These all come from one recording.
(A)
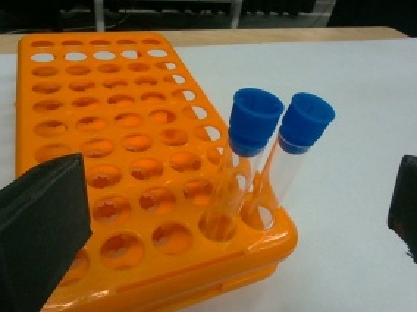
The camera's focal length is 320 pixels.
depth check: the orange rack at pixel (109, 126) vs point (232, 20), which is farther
point (232, 20)
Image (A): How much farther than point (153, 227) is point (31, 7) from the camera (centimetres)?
134.7
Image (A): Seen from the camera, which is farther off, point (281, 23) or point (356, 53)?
point (281, 23)
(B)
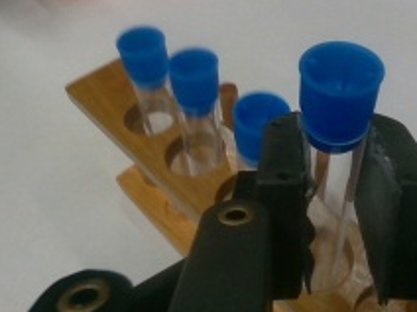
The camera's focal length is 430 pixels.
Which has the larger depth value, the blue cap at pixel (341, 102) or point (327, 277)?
point (327, 277)
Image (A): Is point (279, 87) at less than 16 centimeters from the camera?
no
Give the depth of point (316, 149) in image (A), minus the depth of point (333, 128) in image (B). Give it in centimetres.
21.6
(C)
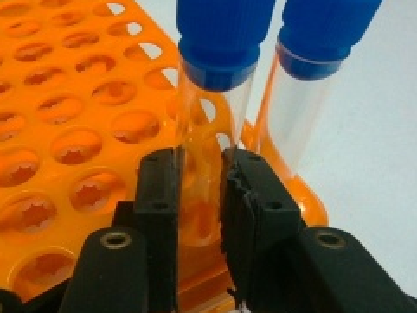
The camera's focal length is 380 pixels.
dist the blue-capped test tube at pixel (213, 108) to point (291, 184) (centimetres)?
5.4
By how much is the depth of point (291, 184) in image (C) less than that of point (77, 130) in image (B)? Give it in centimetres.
20.5
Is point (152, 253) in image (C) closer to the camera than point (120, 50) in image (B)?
yes
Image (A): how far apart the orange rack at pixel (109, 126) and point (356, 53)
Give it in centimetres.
42.5
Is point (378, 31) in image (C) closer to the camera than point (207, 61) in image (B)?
no
